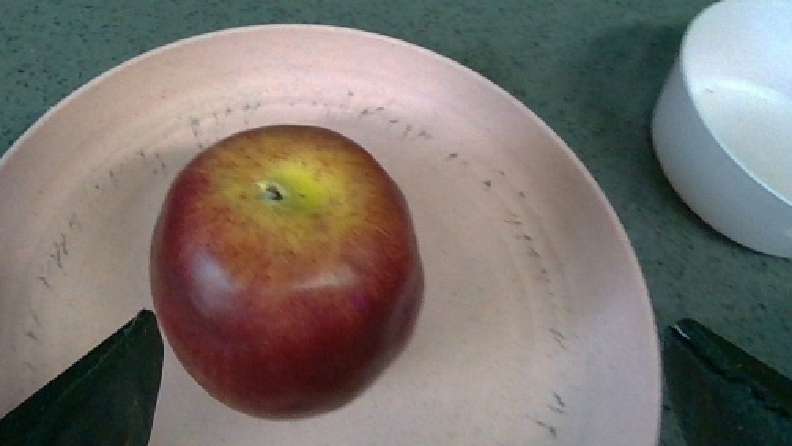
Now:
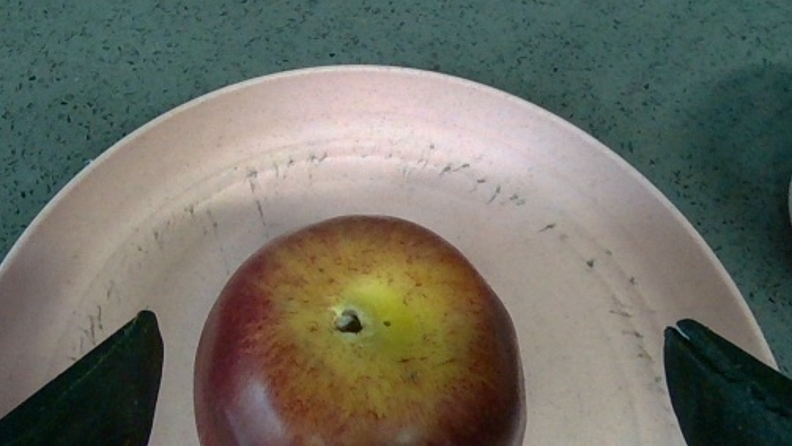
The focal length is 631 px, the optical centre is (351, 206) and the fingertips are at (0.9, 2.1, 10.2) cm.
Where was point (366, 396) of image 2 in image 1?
[285, 240]
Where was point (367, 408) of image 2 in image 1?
[286, 249]
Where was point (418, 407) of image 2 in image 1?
[325, 246]
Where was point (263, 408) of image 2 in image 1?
[204, 255]
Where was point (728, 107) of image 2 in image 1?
[604, 59]
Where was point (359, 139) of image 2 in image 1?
[287, 90]
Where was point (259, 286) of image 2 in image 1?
[198, 171]
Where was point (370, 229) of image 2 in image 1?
[288, 130]
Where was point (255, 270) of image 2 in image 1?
[195, 163]
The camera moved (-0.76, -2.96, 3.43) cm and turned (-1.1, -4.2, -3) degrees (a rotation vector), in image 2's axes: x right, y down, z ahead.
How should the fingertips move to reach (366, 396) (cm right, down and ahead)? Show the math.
In image 1: (285, 240)
Lens distortion: small
With the camera's turn undone = (285, 240) rotated by (1.1, 4.2, 3) degrees = (330, 225)
Parallax in y = 225 - 396 = -171 px
Pixels from centre = 225 - 206 = 19 px
Depth = (focal length * move down - pixels from centre * move ahead) / parallax = (631 * (-2.96) - 19 * 3.43) / (-171) = (-1867.76 - 65.17) / (-171) = -1932.93 / (-171) = 11.3 cm
Right of the camera = (x - centre x) * depth / focal length = (366 - 351) * 11.3 / 631 = 0.3 cm
Down from the camera = (y - centre y) * depth / focal length = (396 - 206) * 11.3 / 631 = 3.4 cm
From the fingertips = (right, down, depth) - fingertips = (0.3, 3.4, 11.3) - (0.9, 2.1, 10.2) = (-0.6, 1.3, 1.1) cm
If I closed now, would that point be between the fingertips? maybe
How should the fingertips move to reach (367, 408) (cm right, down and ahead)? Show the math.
In image 1: (286, 249)
Lens distortion: small
With the camera's turn undone = (286, 249) rotated by (1.1, 4.2, 3) degrees = (331, 234)
Parallax in y = 234 - 408 = -174 px
Pixels from centre = 234 - 206 = 28 px
Depth = (focal length * move down - pixels from centre * move ahead) / parallax = (631 * (-2.96) - 28 * 3.43) / (-174) = (-1867.76 - 96.04) / (-174) = -1963.8 / (-174) = 11.3 cm
Right of the camera = (x - centre x) * depth / focal length = (367 - 351) * 11.3 / 631 = 0.3 cm
Down from the camera = (y - centre y) * depth / focal length = (408 - 206) * 11.3 / 631 = 3.6 cm
From the fingertips = (right, down, depth) - fingertips = (0.3, 3.6, 11.3) - (0.9, 2.1, 10.2) = (-0.6, 1.5, 1.1) cm
If I closed now, would that point be between the fingertips? no
